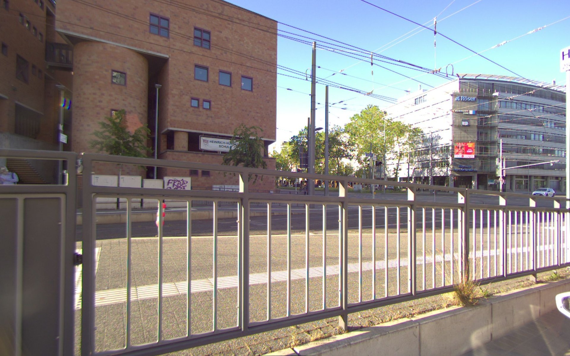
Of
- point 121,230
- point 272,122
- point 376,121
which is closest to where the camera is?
point 121,230

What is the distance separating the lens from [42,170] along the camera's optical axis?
92.3ft

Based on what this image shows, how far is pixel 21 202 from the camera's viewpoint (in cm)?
1083

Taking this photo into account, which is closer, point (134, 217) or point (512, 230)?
point (512, 230)

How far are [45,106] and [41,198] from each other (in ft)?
99.2

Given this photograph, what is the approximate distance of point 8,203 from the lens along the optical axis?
1041 centimetres

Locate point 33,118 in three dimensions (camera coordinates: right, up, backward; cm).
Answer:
(-2808, 655, -3240)

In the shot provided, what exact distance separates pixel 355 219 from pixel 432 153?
68.8 metres

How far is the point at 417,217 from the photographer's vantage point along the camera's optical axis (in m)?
12.4

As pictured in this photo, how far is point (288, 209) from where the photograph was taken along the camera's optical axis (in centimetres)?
1405

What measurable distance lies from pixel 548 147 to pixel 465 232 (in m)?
87.2

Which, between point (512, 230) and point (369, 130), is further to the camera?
point (369, 130)

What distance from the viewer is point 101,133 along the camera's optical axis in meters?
20.2

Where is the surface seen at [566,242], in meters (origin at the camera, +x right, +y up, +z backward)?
(3.90, -0.83, -4.08)

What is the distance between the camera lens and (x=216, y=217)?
1144 cm

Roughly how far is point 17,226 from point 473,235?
1225 centimetres

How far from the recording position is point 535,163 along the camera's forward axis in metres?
69.4

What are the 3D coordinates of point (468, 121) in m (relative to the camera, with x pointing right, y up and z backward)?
(40.58, 12.59, -65.57)

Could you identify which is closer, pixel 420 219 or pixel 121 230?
pixel 121 230

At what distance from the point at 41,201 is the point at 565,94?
599 inches

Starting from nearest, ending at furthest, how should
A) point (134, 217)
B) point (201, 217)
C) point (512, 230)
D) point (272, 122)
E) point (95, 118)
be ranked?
1. point (512, 230)
2. point (134, 217)
3. point (201, 217)
4. point (95, 118)
5. point (272, 122)

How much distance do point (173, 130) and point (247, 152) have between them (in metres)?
8.90

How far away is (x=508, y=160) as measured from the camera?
219 feet
